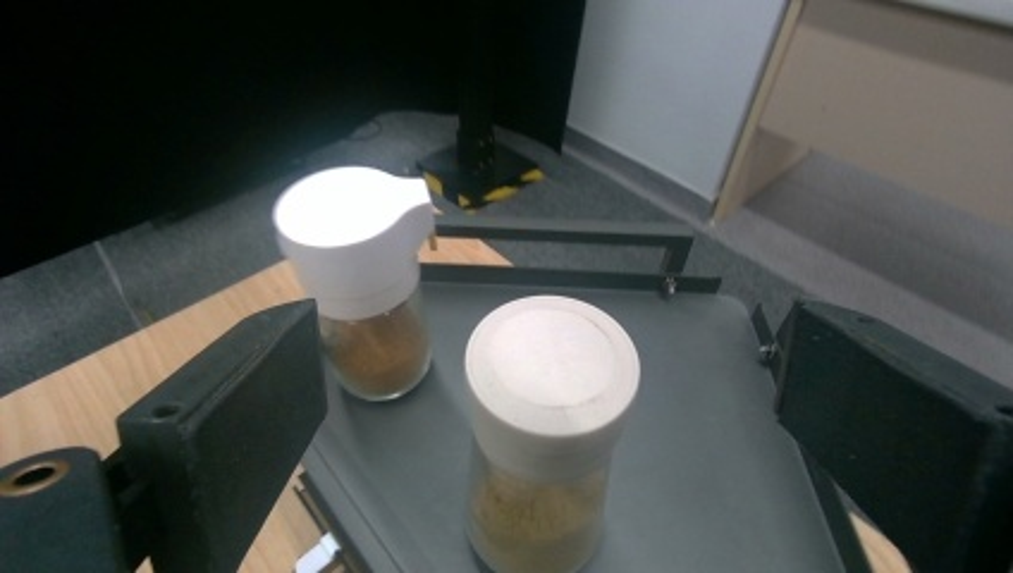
Stitching this image onto the left end of a panorama, would the white cap at pixel x=352, y=213 sit nearer the stitch line than the far edge?
Answer:
no
Taking x as the pixel column, increasing rightward, which object would argmin over x return: the white lid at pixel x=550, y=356 or the white cap at pixel x=352, y=213?
Answer:
the white cap
